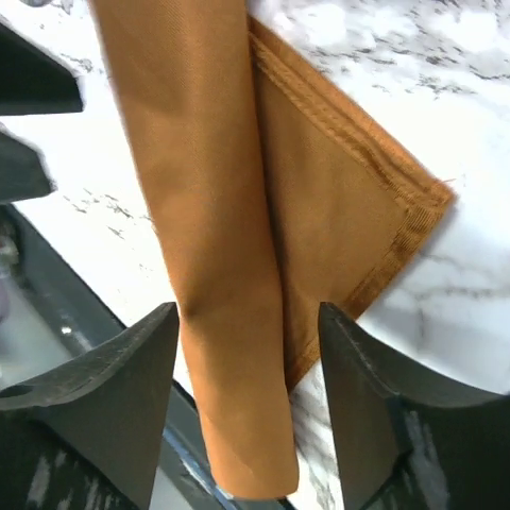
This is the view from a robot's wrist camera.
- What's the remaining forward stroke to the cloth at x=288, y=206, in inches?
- Approximately 1.4 inches.
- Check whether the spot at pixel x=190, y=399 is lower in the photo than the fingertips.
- Yes.
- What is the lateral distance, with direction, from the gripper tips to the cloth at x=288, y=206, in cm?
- Right 1.5 centimeters.
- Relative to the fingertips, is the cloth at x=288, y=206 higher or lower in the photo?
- Higher.
